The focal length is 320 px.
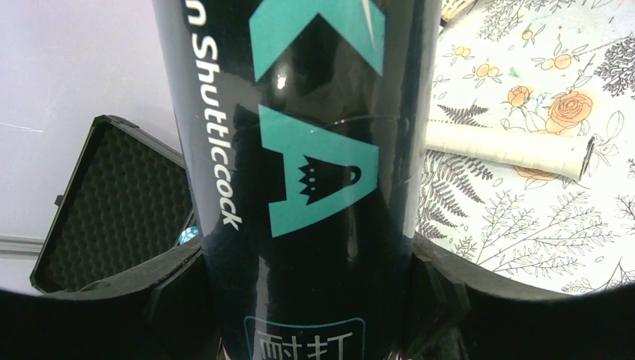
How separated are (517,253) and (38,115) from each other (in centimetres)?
71.7

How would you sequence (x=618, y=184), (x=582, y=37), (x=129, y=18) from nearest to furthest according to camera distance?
(x=618, y=184)
(x=582, y=37)
(x=129, y=18)

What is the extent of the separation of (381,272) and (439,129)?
239 mm

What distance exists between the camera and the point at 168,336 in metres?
0.075

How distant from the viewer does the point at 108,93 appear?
58.5cm

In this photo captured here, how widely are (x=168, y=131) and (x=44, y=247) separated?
299 mm

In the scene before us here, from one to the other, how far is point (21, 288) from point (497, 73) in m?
0.777

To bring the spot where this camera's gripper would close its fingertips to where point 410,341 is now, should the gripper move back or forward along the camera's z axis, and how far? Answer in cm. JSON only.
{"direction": "back", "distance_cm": 4.6}

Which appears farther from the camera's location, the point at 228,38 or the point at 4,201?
the point at 4,201

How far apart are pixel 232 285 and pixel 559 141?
0.809 ft

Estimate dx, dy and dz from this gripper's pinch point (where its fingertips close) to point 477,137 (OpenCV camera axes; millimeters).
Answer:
(133, -57, 116)

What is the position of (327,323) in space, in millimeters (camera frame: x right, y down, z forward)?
(2, 35, 81)

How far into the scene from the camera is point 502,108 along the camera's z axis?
280mm

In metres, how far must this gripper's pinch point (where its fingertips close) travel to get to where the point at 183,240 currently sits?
0.373

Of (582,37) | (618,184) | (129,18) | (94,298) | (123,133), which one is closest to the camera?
(94,298)

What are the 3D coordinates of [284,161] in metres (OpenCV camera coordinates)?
(-0.007, -0.004, 0.063)

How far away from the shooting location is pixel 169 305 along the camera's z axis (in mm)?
74

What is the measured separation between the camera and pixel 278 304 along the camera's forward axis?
3.05 inches

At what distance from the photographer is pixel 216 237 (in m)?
0.078

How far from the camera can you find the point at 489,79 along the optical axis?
0.964ft

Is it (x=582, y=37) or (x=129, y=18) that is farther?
(x=129, y=18)

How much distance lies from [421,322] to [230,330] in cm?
5.6

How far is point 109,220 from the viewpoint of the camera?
527 millimetres

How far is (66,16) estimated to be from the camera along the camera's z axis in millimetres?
503

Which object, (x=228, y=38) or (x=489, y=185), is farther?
(x=489, y=185)

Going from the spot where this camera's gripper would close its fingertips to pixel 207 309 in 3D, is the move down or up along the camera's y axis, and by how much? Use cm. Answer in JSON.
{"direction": "down", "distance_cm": 2.0}

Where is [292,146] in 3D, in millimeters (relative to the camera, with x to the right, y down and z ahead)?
(-5, -7, 61)
